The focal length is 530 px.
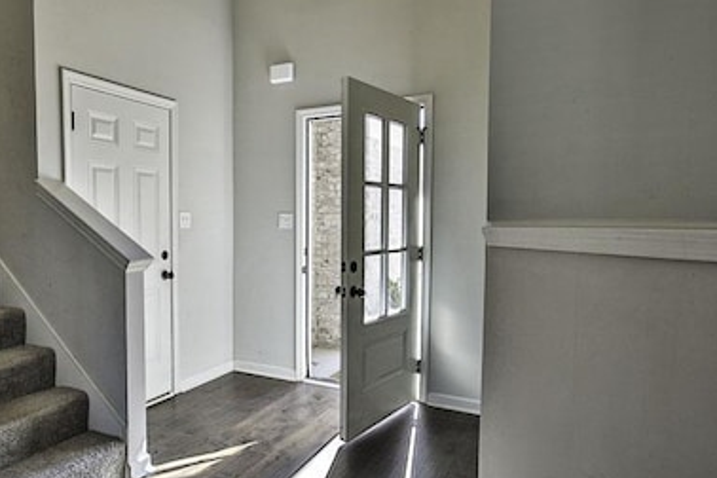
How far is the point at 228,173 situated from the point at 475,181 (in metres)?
1.94

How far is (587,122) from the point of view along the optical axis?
1563 millimetres

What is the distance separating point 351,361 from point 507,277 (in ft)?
5.29

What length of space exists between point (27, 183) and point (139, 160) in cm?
78

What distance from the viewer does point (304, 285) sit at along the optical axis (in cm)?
411

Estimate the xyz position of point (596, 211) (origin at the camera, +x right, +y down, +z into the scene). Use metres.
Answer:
(0.63, -0.07, 1.54)

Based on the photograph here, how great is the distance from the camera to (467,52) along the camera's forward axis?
3.60 m

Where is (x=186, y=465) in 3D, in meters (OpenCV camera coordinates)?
(-0.93, 1.22, 2.70)

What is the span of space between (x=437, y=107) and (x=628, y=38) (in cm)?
225

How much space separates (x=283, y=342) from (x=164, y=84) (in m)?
2.16

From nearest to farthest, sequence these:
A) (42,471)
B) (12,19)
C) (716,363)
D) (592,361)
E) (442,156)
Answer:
(716,363) < (592,361) < (42,471) < (12,19) < (442,156)

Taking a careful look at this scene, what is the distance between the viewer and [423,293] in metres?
3.77

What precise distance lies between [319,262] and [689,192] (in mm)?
4625

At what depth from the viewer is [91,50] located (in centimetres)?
303

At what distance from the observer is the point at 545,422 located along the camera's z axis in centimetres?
149

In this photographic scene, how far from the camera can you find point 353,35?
12.9ft

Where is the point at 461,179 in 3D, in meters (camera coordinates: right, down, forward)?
(0.66, -0.40, 3.67)

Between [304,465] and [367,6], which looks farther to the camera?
[367,6]

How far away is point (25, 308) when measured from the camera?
278cm

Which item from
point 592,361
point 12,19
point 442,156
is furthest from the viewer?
point 442,156

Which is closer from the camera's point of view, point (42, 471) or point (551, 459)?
point (551, 459)

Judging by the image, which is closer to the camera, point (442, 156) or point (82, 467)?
point (82, 467)

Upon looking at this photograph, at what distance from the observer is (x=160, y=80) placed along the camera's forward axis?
11.7 ft
